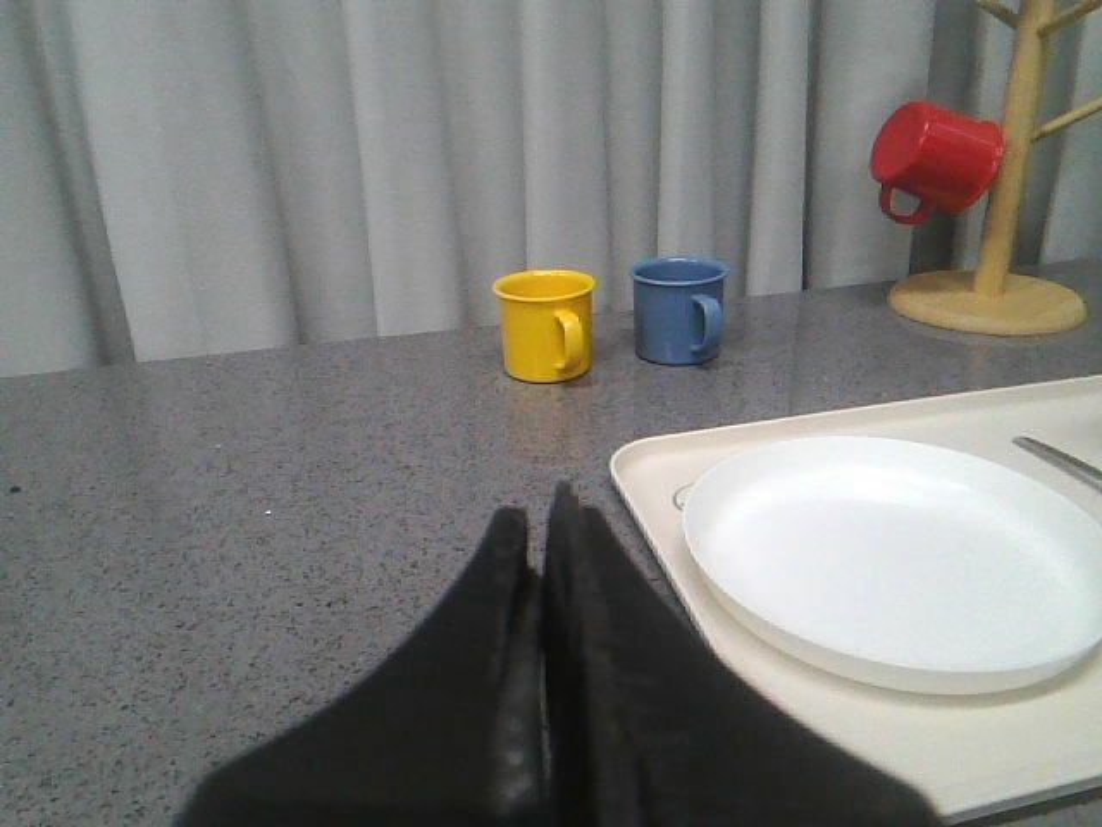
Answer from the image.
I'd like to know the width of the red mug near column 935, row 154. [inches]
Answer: about 3.8 in
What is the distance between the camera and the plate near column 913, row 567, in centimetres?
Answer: about 39.6 cm
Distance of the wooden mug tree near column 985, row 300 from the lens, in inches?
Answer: about 28.7 in
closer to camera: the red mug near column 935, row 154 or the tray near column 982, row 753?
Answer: the tray
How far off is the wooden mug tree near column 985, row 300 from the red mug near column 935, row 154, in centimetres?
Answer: about 14.8 cm
